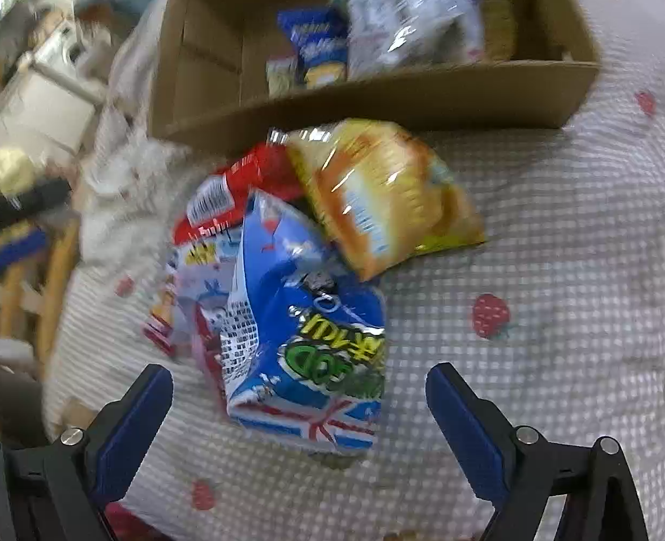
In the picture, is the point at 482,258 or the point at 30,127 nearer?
the point at 482,258

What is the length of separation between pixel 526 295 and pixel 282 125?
16.8cm

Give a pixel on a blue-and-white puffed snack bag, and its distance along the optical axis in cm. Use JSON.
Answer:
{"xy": [306, 331], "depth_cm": 11.4}

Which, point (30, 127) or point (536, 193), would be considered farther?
point (30, 127)

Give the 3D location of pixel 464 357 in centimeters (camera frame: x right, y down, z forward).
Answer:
(6.7, 4.3, 15.3)

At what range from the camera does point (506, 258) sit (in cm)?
15.6

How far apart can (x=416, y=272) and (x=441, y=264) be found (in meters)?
0.014

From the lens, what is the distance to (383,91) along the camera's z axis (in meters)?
0.140

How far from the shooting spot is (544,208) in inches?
5.94

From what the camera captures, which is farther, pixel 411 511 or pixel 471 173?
pixel 471 173

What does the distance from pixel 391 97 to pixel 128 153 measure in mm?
405

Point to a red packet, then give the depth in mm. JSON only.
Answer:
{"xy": [236, 185], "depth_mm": 164}

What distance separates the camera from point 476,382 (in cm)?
14.6

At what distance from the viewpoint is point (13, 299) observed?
979 mm

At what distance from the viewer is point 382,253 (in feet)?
0.360

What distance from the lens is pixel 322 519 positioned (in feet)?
0.466

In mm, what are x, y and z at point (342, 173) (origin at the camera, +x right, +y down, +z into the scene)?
(4, -36, 120)

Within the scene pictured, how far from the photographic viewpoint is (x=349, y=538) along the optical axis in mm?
130

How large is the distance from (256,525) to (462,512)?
0.117 m

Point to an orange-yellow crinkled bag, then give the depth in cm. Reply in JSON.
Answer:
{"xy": [381, 197], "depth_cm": 11.3}
